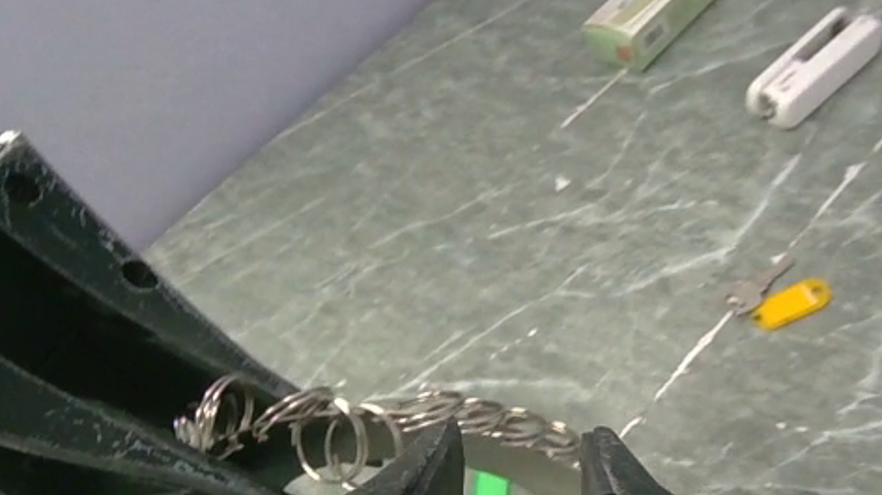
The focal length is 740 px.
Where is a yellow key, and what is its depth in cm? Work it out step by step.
Pixel: (804, 297)
Edge pixels: (755, 321), (828, 287)
Span in the image = √((828 - 755)² + (321 - 287)²) = 81 px
Real span ≈ 4.8 cm
Distance = focal length × real span / span in the image = 740 × 4.8 / 81 = 43.9 cm
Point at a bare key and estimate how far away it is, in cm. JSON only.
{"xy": [746, 296], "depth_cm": 45.5}
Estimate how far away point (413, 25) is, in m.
0.761
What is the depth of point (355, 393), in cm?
51.3
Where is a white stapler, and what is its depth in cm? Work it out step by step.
Pixel: (832, 53)
Edge pixels: (760, 116), (871, 17)
Span in the image = √((871 - 760)² + (116 - 17)²) = 149 px
Real span ≈ 10.3 cm
Distance = focal length × real span / span in the image = 740 × 10.3 / 149 = 51.2 cm
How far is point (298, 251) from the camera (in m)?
0.618
